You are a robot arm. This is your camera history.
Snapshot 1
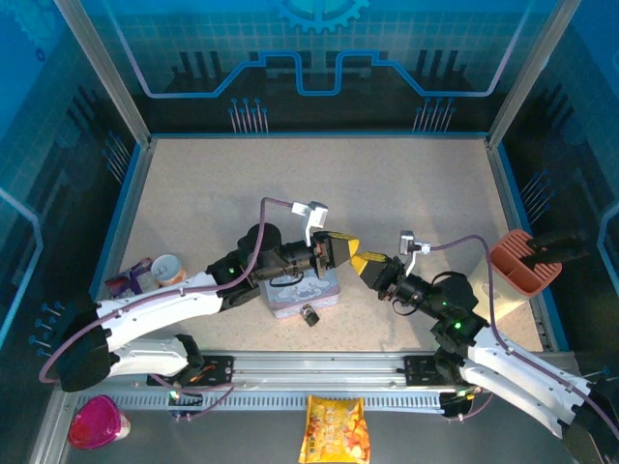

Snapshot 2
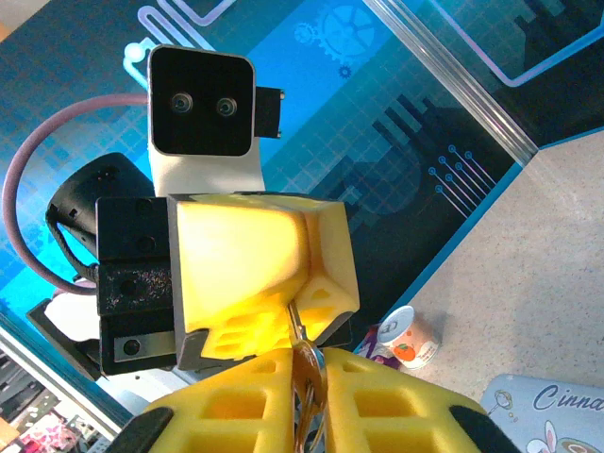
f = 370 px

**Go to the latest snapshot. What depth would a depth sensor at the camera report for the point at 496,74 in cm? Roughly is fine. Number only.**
78

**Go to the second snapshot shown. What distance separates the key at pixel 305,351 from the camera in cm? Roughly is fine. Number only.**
8

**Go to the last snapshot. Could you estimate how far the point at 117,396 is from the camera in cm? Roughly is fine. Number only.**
73

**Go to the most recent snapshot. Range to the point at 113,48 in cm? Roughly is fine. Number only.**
75

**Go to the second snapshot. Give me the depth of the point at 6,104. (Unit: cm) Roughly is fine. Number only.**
71

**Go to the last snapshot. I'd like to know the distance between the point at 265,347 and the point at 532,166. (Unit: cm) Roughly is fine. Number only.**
83

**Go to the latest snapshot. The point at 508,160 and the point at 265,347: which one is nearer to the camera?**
point at 265,347

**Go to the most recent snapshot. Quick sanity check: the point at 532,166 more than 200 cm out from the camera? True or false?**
false

